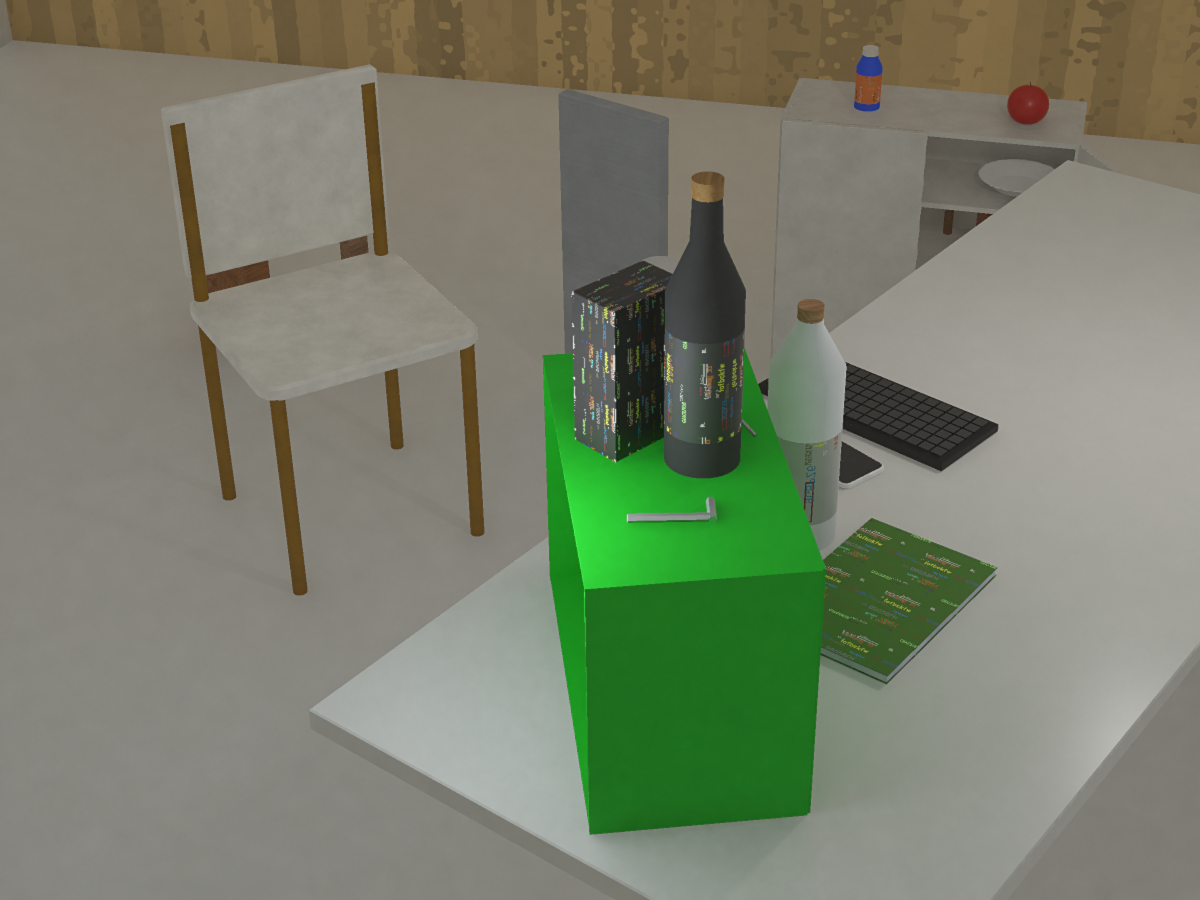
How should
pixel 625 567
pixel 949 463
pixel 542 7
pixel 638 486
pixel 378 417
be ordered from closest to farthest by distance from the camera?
pixel 625 567 < pixel 638 486 < pixel 949 463 < pixel 378 417 < pixel 542 7

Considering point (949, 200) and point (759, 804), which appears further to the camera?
point (949, 200)

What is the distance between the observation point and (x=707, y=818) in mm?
1847

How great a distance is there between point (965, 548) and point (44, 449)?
7.961 feet

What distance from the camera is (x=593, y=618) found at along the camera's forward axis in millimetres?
1699

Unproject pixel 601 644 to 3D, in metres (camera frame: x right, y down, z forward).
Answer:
(0.001, 0.178, 1.716)

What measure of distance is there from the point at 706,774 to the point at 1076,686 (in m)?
0.464

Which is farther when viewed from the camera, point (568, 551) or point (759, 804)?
point (568, 551)

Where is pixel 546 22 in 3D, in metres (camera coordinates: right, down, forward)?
(-0.162, -1.291, 5.668)

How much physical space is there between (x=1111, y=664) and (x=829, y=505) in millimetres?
372

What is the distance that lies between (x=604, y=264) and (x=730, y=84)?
1821mm

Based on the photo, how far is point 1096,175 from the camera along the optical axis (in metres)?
3.148

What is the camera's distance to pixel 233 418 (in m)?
4.134

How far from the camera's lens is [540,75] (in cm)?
576.4

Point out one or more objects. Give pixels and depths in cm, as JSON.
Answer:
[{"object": "box", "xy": [620, 360], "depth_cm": 180.1}]

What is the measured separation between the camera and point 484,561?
12.029 feet

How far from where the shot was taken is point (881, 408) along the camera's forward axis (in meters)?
2.484

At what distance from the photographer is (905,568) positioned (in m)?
2.189
